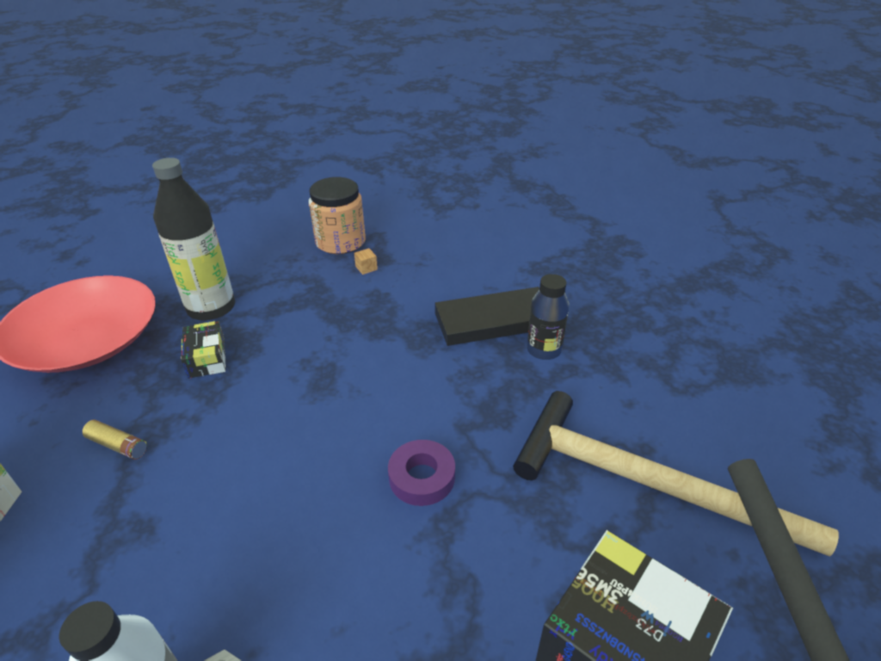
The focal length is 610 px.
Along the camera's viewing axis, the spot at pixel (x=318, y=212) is 35.2 inches out.
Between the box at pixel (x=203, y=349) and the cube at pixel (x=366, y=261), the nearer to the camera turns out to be the box.
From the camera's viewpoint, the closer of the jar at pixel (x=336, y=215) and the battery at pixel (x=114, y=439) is the battery.
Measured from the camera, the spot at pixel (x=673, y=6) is 84.0 inches away.
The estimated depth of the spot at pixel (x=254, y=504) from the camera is 23.7 inches.
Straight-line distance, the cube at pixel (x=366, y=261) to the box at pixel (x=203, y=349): 10.6 inches.
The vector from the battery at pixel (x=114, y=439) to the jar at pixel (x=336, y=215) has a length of 16.7 inches.
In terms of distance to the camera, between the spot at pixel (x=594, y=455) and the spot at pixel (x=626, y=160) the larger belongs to the spot at pixel (x=626, y=160).
